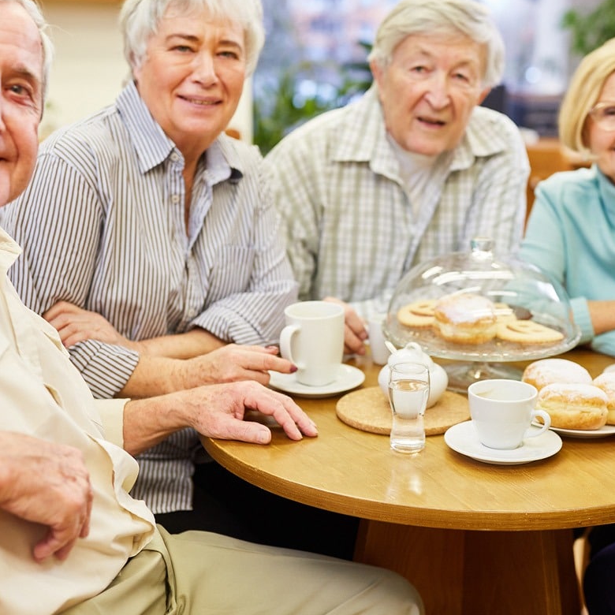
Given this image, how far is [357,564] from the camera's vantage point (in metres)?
1.45

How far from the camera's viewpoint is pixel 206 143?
1.92 meters

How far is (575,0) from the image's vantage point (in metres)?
6.38

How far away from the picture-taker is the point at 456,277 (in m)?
1.76

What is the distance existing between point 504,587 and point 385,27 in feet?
4.42

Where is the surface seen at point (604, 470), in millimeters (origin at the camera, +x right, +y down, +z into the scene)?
(411, 225, 1294)

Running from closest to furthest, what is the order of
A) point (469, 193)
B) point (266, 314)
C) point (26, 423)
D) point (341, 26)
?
point (26, 423)
point (266, 314)
point (469, 193)
point (341, 26)

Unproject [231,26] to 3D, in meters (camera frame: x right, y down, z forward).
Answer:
(-0.16, -0.57, 1.89)

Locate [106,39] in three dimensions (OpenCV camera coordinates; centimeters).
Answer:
(-106, -142, 490)

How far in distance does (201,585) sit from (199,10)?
111 centimetres

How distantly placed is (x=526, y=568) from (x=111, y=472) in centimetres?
71

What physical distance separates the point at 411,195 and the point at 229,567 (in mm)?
1242

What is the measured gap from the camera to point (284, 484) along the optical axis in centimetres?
127

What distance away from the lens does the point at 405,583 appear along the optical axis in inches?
56.2

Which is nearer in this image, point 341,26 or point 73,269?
point 73,269

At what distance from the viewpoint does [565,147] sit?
87.0 inches

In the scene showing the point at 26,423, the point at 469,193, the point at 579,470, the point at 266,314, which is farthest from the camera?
the point at 469,193

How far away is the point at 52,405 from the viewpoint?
1125mm

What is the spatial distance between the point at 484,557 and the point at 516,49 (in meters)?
5.28

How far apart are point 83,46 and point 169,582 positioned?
414 centimetres

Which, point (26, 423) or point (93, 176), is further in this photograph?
point (93, 176)

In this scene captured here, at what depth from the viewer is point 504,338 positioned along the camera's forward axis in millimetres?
1598

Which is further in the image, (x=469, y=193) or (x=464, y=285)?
(x=469, y=193)
